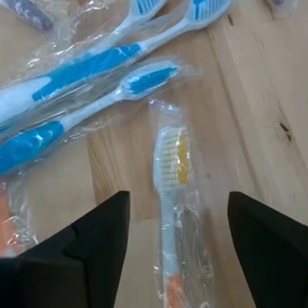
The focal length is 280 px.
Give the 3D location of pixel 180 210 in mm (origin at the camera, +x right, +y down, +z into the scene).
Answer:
(13, 27, 130)

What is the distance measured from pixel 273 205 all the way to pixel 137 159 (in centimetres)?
6.9

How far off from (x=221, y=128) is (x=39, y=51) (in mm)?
107

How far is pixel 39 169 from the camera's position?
0.436 ft

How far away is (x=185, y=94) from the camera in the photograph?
5.83 inches

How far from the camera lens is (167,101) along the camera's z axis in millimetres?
146

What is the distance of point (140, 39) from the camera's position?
0.153 metres

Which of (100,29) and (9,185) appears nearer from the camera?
(9,185)

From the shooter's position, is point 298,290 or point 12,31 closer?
point 298,290

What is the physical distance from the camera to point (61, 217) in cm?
12.6

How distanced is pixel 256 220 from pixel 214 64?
100mm

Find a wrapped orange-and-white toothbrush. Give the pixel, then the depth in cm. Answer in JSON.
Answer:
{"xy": [172, 197], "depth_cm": 13.1}

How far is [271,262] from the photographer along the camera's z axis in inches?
2.93

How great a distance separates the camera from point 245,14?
16.5 cm

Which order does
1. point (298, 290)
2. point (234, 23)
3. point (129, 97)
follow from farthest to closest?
point (234, 23)
point (129, 97)
point (298, 290)

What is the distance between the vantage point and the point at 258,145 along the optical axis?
0.141 metres

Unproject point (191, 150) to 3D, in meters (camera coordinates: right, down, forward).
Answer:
(0.019, -0.002, 0.139)

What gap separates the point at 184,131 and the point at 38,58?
0.292 ft
